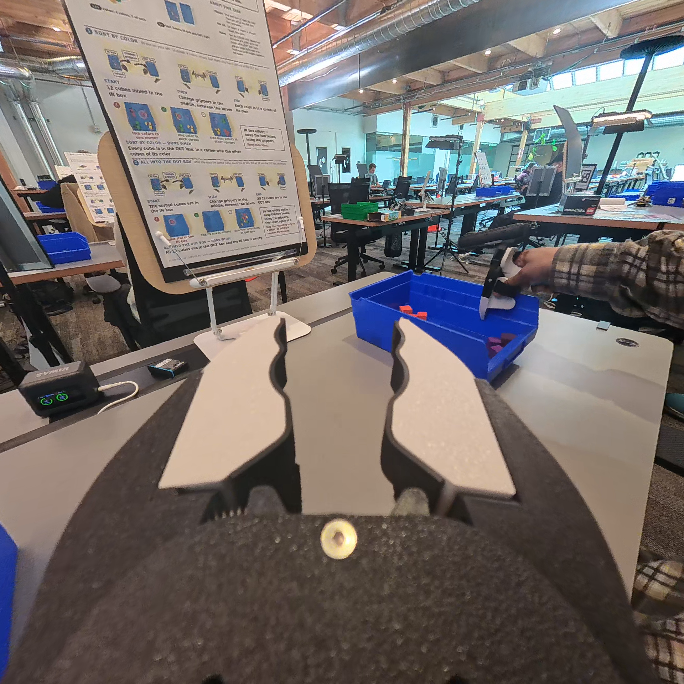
point-to-point distance the blue box at column 373, row 307–the stand at column 192, row 140: 39.3 cm
point-to-point distance the spot at pixel column 237, row 362–the spot at pixel column 332, row 20: 623.1 cm
point-to-point distance the spot at pixel column 94, row 223–the spot at pixel column 504, row 220: 393.0 cm
point-to-point distance the spot at pixel column 150, row 669–the spot at pixel column 523, row 201: 552.4 cm
estimated depth of the stand at column 192, row 140: 44.5 cm
the blue box at column 373, row 307 distance from viewpoint: 53.7 cm
the spot at pixel column 150, row 669 depth value: 3.7 cm
